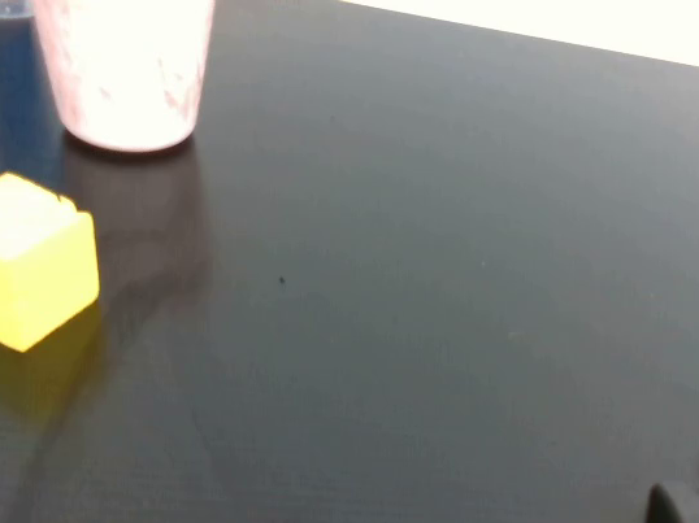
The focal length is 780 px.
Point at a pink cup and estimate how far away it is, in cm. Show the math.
Pixel: (125, 59)
Endpoints: (50, 75), (203, 75)
Size in the image = 203 - 50 = 153 px
True size ≈ 6.4 cm
Depth = focal length * true size / size in the image = 780 * 6.4 / 153 = 32.6 cm
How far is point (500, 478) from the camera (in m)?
0.246
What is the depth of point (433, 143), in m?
0.409
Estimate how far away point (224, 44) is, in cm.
44.8
